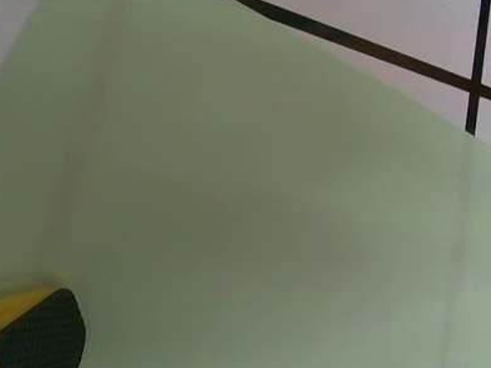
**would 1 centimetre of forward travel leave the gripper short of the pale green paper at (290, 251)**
Yes.

